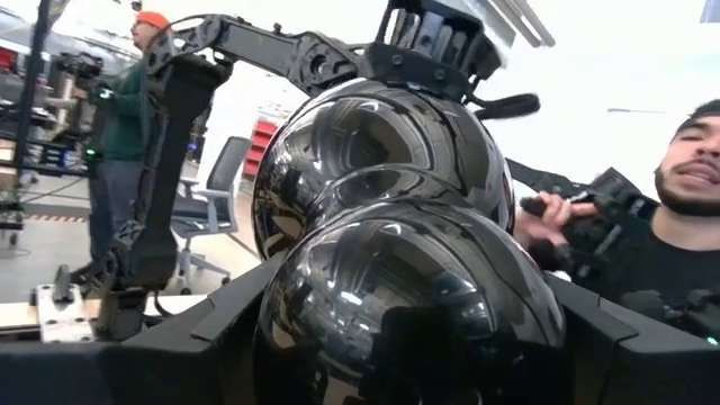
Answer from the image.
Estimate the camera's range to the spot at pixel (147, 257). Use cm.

~46.3 centimetres.

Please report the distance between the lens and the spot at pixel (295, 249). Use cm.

~7.7 centimetres.

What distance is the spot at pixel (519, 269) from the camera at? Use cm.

~6.9 centimetres.

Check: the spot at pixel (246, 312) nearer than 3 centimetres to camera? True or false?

False.

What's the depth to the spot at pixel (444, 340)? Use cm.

~6.0 centimetres.

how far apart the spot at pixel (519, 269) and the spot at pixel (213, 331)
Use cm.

~5.6 centimetres.

